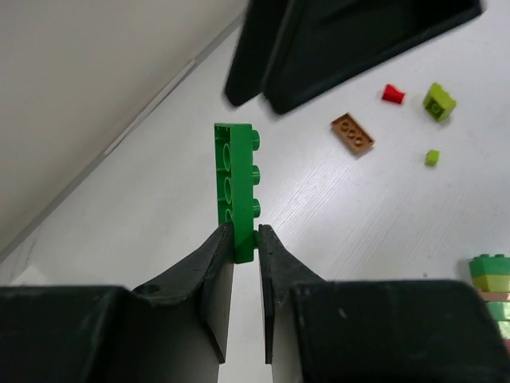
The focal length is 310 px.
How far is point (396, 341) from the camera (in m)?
0.03
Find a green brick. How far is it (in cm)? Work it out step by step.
Location: (236, 141)
Edges: (236, 123), (238, 262)
Size in pixels = sqrt((238 - 236)**2 + (262 - 123)**2) = 139 px
Real size ~ 6.2 cm
Depth = focal length * real size / size in pixels = 310 * 6.2 / 139 = 13.8 cm
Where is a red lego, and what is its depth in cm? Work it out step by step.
Location: (392, 95)
Edges: (384, 91), (403, 97)
Size in pixels = sqrt((403 - 384)**2 + (97 - 91)**2) = 20 px
Real size ~ 3.1 cm
Depth = focal length * real size / size in pixels = 310 * 3.1 / 20 = 48.0 cm
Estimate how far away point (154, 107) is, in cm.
55.2
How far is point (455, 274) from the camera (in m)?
0.38
